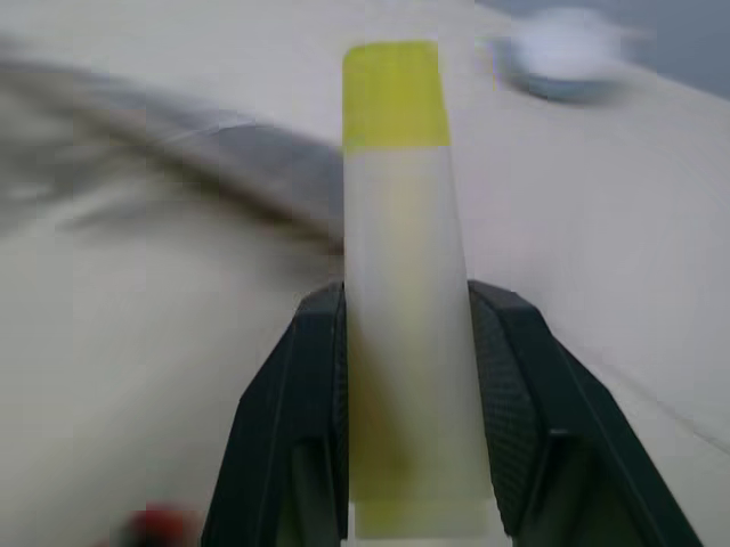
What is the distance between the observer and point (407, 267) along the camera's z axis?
0.088 meters

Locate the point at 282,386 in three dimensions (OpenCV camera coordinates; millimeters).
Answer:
(-11, 16, 64)

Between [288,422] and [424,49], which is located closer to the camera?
[288,422]

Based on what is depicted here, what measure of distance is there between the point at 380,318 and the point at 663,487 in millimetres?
48

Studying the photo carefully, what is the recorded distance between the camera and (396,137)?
10.1 cm

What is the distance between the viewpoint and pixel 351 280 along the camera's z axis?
0.090 m

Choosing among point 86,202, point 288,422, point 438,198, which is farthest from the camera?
point 86,202

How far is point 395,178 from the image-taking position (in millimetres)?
97

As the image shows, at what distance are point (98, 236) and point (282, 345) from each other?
0.676 feet

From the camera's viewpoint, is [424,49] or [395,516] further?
[424,49]

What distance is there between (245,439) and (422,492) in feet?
0.112

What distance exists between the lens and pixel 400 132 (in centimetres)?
10.1

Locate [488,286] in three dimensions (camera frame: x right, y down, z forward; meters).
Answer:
(0.025, 0.003, 0.087)

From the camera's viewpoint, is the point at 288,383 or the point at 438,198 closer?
the point at 288,383

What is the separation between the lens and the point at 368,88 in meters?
0.107

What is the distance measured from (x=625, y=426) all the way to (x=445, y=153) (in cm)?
6.5

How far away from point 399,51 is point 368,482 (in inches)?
3.85

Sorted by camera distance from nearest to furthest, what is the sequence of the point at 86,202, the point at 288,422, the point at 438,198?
1. the point at 288,422
2. the point at 438,198
3. the point at 86,202

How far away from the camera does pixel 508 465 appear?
0.223 ft

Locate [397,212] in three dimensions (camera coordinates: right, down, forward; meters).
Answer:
(0.008, -0.013, 0.093)

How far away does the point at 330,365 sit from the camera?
0.218 ft

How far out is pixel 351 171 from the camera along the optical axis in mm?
100
